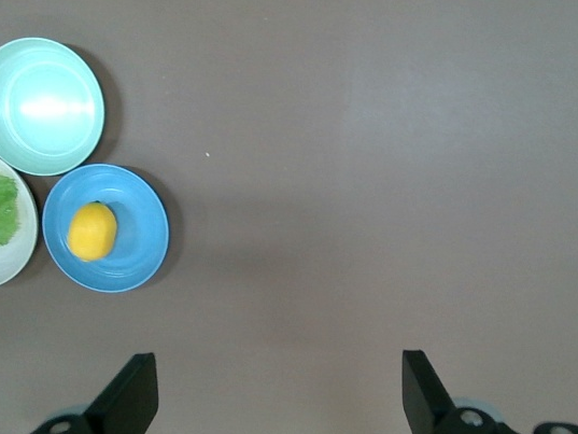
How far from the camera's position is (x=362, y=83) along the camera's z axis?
58.0 cm

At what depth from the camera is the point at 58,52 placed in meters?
0.604

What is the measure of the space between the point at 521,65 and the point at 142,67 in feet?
1.766

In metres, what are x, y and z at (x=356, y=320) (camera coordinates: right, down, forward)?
(0.105, 0.160, 0.643)

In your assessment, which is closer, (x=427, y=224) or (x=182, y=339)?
(x=427, y=224)

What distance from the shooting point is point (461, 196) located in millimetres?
591

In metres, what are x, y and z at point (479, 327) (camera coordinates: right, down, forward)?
(0.289, 0.169, 0.621)

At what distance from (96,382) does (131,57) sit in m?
0.532

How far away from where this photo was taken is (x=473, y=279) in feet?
1.999

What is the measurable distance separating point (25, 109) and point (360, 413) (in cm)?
70.0

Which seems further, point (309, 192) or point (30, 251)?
point (30, 251)

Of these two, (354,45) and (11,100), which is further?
(11,100)

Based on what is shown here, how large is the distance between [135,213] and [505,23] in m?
0.598

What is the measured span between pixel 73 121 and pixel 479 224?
2.032ft

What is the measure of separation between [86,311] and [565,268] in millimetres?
748

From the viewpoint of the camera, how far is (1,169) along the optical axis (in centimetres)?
64.1

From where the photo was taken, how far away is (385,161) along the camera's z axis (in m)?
0.595

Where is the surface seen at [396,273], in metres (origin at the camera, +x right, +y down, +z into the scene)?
(0.162, 0.084, 0.622)

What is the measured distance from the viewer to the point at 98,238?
607 millimetres

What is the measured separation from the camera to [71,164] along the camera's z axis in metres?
0.628

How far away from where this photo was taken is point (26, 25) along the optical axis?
62.5cm
